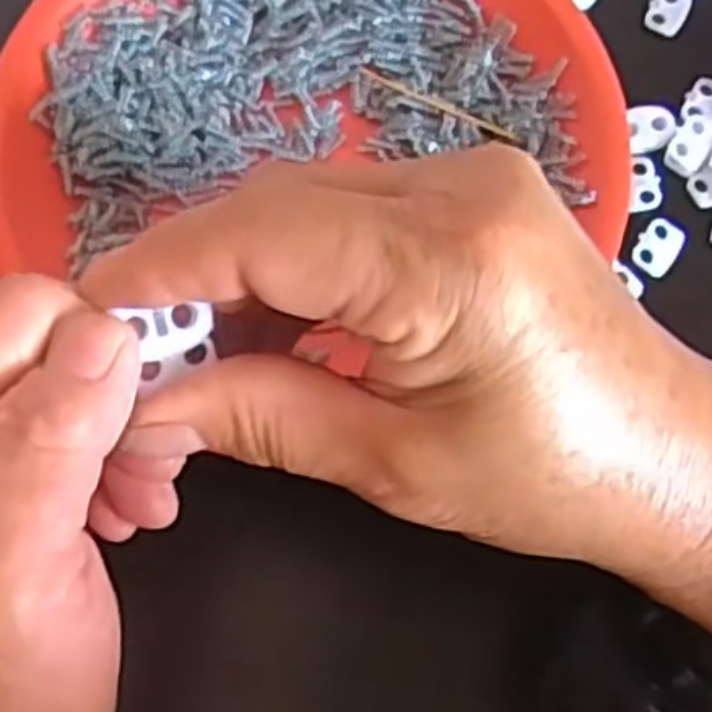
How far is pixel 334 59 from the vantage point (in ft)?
1.103

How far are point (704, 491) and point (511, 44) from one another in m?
0.181

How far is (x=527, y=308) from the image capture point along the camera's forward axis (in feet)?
0.573

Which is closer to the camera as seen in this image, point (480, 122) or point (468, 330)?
point (468, 330)

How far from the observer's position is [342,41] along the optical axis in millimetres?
337

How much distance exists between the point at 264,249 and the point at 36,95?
17.4cm

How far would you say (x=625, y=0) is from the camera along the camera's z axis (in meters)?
0.353

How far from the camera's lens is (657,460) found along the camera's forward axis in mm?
198

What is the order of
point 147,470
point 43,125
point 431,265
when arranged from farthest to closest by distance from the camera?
1. point 43,125
2. point 147,470
3. point 431,265

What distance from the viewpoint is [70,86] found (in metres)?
0.318

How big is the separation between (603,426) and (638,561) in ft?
0.124

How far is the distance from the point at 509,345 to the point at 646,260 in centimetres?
16.5

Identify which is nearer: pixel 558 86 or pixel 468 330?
pixel 468 330

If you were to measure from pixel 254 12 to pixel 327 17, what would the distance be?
0.082ft

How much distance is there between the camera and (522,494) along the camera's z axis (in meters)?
0.191

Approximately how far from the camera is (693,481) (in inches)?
8.03

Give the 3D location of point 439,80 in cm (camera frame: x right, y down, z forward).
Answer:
(2.8, -9.2, 33.3)

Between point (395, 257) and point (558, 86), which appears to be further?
point (558, 86)

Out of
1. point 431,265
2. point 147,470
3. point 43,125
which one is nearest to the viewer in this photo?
point 431,265

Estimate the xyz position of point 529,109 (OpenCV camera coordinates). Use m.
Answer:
(0.056, -0.080, 0.323)

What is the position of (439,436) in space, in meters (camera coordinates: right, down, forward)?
(0.015, 0.015, 0.186)

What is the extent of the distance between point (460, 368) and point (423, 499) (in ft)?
0.104

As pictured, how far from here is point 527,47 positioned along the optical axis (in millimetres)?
328
